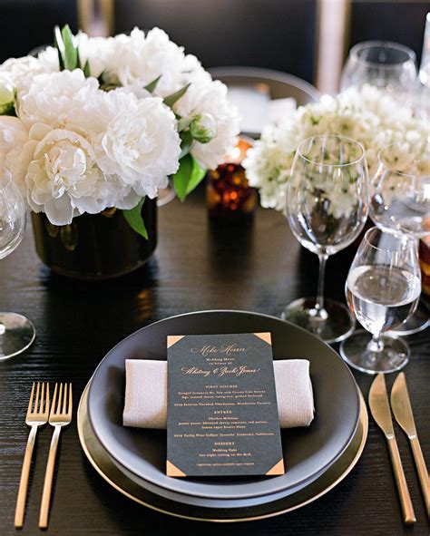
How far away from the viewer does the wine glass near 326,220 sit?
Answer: 121.9 cm
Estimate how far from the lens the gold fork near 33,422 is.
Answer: 110.7 cm
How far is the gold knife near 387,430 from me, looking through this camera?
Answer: 110.5 cm
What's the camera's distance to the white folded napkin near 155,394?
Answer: 109.1 cm
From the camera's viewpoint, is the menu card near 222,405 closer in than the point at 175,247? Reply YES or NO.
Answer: YES
